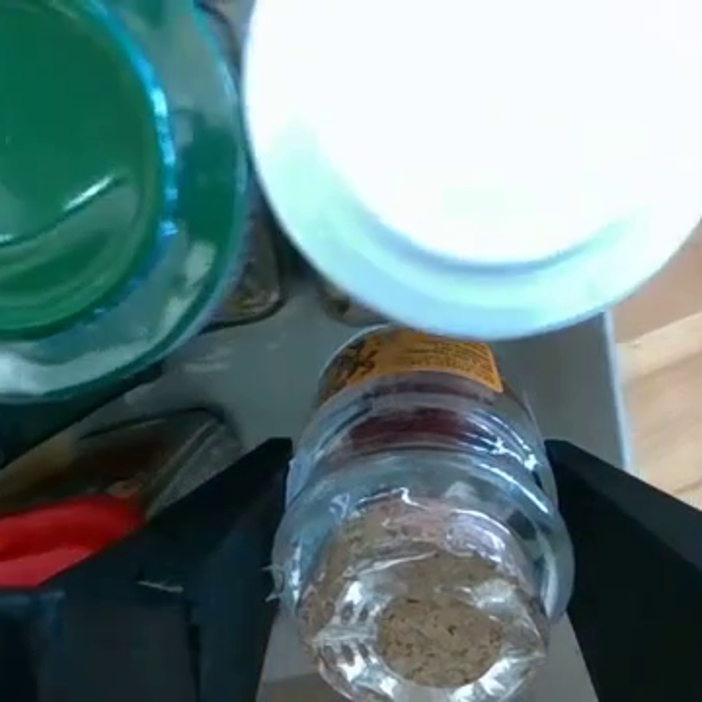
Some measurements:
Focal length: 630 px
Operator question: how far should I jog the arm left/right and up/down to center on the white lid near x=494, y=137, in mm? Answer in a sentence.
In the plane normal to the approach direction, the tool must move to align with the white lid near x=494, y=137 by 2 millimeters right and 55 millimeters up.
